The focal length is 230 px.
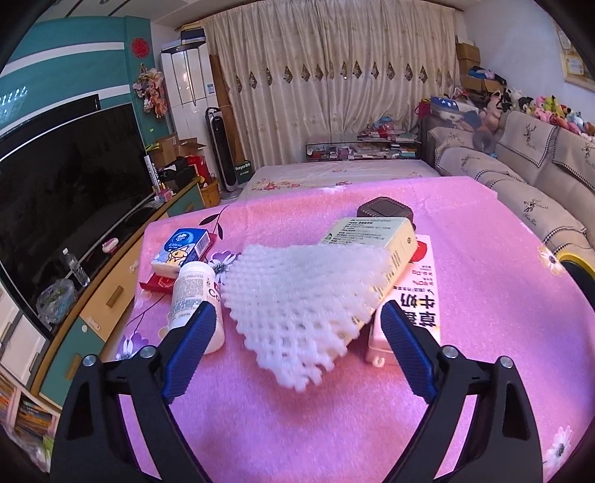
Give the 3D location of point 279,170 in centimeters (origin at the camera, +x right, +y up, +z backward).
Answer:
(-16.1, 75.3, -221.5)

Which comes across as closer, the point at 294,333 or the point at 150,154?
the point at 294,333

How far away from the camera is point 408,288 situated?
155 millimetres

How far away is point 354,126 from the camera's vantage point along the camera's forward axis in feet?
7.822

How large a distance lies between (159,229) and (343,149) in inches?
88.71

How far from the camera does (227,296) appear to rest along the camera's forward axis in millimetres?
185

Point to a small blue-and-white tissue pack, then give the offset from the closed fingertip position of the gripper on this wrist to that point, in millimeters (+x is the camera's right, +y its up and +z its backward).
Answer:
[184,251], offset (-133, 27, -121)

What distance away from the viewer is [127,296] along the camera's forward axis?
1.084m

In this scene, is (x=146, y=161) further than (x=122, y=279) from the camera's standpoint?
Yes

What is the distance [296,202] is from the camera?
0.325m

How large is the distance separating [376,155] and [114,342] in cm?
267.9

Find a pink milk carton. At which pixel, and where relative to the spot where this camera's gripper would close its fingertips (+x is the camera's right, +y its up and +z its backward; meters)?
[417,293], offset (0.089, -0.001, -0.019)

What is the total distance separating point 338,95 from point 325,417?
9.150 feet

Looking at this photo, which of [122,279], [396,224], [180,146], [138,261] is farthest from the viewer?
[180,146]

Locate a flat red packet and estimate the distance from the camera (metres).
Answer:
(156, 284), 0.239 metres

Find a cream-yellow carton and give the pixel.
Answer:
(379,237)

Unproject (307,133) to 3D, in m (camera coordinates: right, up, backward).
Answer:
(0.141, 1.323, -2.494)

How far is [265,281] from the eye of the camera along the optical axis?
16.3 cm

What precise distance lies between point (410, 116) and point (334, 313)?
2854mm

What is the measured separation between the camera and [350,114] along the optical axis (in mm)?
2317

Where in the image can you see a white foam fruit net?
(301, 305)

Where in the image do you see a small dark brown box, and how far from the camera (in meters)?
(385,210), 0.264 meters

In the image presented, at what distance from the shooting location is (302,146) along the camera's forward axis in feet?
8.417
